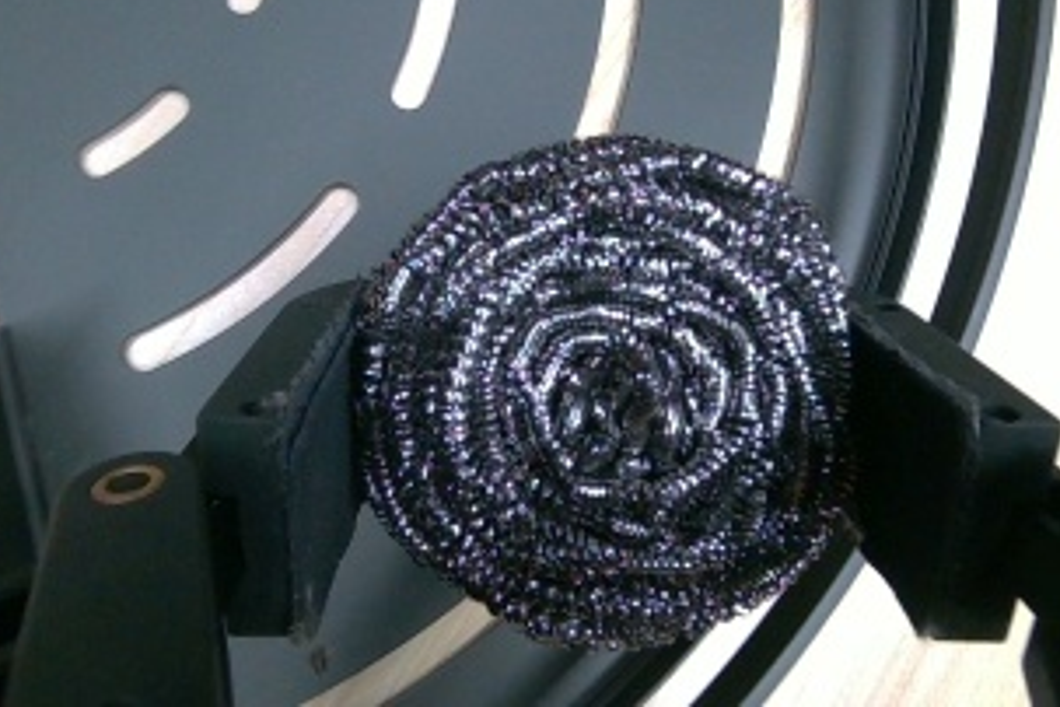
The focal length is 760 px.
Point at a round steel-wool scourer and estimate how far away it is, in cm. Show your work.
Position in the image: (606, 351)
Endpoints: (603, 138), (603, 645)
Apparent span = 645 - 138 = 507 px
Real span ≈ 5.6 cm
Distance from the camera = focal length * real span / apparent span = 760 * 5.6 / 507 = 8.4 cm
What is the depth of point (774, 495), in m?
0.08
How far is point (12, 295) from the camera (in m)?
0.15
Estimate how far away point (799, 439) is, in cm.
8.3
